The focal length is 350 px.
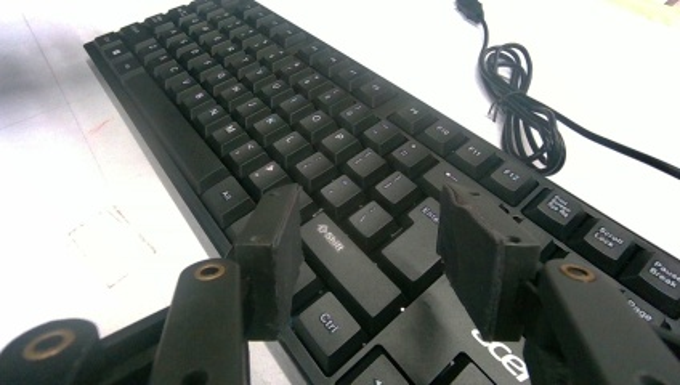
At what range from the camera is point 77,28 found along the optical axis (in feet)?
0.969

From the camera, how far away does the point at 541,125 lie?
0.174m

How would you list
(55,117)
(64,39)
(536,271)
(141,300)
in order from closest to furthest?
(536,271) → (141,300) → (55,117) → (64,39)

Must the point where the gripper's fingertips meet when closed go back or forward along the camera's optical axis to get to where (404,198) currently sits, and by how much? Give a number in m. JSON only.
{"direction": "forward", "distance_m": 0.034}

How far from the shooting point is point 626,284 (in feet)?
0.399

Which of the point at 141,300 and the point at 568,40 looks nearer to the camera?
the point at 141,300

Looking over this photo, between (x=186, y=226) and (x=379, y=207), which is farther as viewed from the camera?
(x=186, y=226)

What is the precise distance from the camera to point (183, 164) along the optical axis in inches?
6.59

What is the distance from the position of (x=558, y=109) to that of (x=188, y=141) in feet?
0.706

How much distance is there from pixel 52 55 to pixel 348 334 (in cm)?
31.5

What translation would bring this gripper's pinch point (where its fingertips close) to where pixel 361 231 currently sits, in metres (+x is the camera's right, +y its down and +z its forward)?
(0.000, 0.007, 0.024)

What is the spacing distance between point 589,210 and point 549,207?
17mm

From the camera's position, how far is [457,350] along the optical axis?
111 mm

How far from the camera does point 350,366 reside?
110 mm

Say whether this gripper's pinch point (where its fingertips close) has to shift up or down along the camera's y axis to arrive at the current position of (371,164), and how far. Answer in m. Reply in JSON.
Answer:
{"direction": "up", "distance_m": 0.021}

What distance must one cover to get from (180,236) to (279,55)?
127mm

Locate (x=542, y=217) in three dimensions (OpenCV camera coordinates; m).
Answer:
(0.081, 0.010, 0.137)

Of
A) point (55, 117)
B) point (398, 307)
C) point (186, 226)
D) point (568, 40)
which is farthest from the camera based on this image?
point (568, 40)

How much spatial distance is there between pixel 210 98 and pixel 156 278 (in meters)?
0.102

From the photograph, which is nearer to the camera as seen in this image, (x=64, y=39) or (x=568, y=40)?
(x=568, y=40)

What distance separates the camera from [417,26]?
0.913 feet

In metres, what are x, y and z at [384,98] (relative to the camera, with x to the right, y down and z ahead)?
(0.025, -0.052, 0.191)

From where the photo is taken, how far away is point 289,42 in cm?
23.2

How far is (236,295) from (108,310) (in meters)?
0.111

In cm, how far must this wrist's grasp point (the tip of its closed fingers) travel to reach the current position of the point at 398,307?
3.5

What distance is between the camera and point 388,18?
11.35 inches

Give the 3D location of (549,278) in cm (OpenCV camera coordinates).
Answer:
(3.9, 1.6, 6.5)
